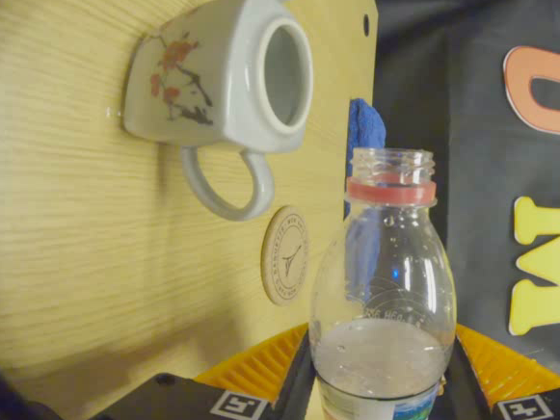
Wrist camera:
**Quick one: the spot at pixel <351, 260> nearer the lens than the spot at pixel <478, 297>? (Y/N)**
Y

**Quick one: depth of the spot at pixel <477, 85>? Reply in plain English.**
Somewhere near 59.0 cm.

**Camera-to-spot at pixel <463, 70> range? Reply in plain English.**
I'd say 60.3 cm.

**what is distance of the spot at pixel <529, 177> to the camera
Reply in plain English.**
53.1 cm.

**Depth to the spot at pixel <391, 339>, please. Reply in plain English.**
Looks like 9.2 cm.

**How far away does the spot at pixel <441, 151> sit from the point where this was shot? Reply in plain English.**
Depth: 61.1 cm.

